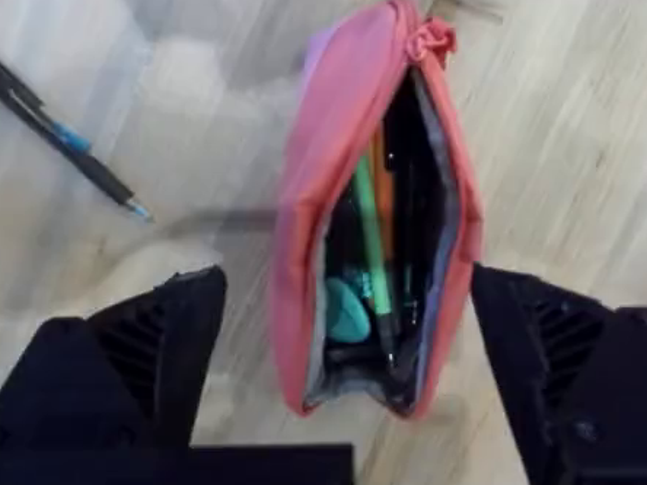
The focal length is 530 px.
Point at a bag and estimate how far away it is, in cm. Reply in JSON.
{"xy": [379, 217], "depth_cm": 30.4}
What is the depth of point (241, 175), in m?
0.333
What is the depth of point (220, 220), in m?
0.335
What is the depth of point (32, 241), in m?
0.325
